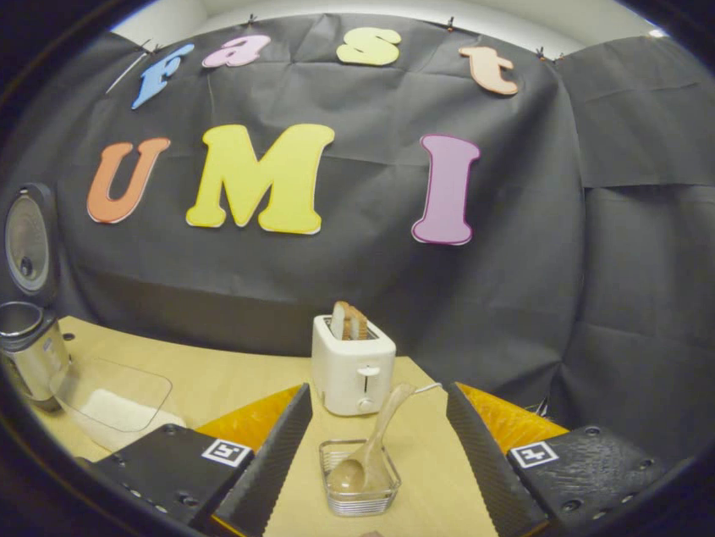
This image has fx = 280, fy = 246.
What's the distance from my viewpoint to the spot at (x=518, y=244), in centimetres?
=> 64.5 cm
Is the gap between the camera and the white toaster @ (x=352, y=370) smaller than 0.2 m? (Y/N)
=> N
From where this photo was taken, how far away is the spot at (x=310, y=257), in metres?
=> 0.624 m
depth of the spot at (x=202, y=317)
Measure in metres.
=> 0.618 m
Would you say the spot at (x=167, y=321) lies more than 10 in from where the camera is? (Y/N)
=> Y
